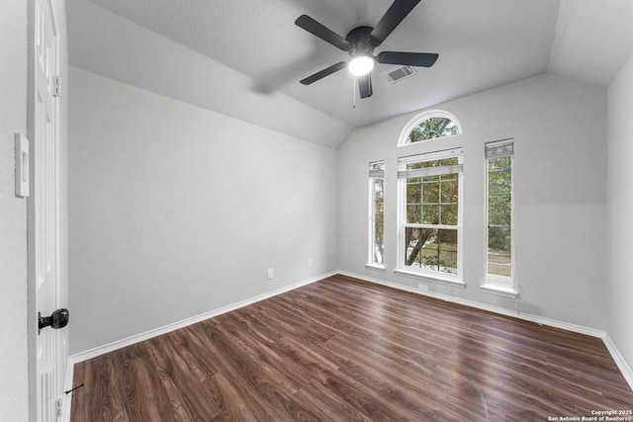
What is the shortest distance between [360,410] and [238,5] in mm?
2997

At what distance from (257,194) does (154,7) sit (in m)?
2.03

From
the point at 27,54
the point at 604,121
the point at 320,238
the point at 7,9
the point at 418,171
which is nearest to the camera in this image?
the point at 7,9

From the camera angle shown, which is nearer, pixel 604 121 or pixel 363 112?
pixel 604 121

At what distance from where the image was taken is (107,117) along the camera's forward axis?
212 centimetres

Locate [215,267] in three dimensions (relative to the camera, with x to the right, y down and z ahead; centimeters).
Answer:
(-123, 68, 285)

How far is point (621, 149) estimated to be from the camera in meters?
1.94

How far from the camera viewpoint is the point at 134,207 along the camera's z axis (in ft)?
7.47

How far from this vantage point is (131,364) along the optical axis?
6.44ft

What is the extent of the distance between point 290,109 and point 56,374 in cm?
322

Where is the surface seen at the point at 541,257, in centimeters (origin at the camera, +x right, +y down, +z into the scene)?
(246, 51, 256)

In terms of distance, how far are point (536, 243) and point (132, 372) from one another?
13.4 feet

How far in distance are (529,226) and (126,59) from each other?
4.36 meters

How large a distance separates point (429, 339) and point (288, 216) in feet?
7.84

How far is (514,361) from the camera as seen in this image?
6.52ft

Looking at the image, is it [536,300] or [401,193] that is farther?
[401,193]

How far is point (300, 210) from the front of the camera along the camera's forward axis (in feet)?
12.7

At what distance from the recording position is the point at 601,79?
215 centimetres

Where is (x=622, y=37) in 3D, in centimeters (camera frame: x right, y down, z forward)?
(217, -124, 167)

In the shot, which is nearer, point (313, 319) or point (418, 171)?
point (313, 319)

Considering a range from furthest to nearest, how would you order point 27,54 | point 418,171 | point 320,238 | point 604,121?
point 320,238 → point 418,171 → point 604,121 → point 27,54

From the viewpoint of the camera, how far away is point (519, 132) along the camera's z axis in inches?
105

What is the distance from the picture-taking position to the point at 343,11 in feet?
5.93
